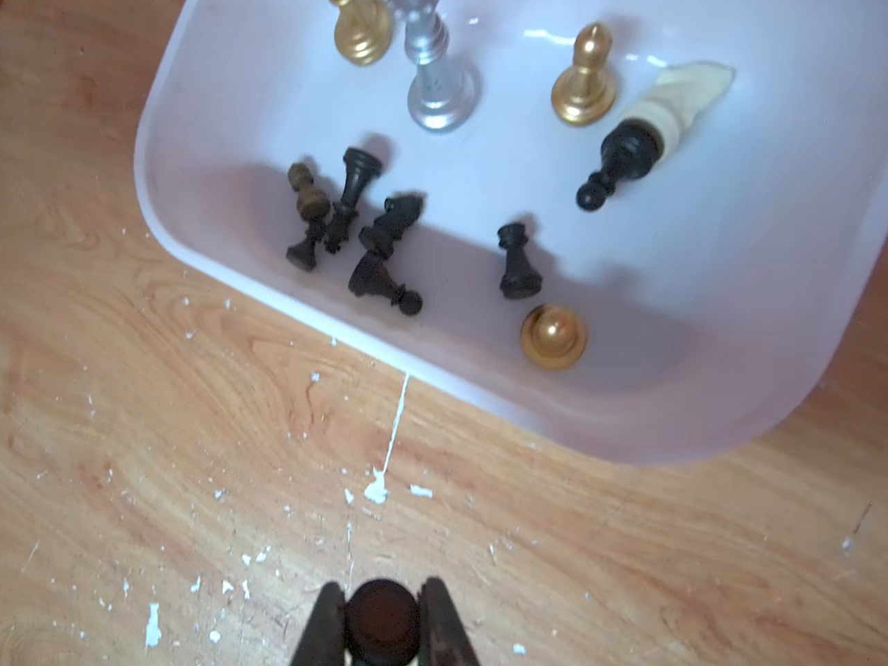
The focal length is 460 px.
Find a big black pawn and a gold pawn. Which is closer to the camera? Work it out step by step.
Big black pawn: pixel (368, 281), depth ≈ 21.2 cm
Gold pawn: pixel (584, 91), depth ≈ 19.0 cm
Comparison: 19.0 < 21.2
Closer to the camera: gold pawn
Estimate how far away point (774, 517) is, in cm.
16.9
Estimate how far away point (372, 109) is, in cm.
23.5
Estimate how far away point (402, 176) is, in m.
0.226
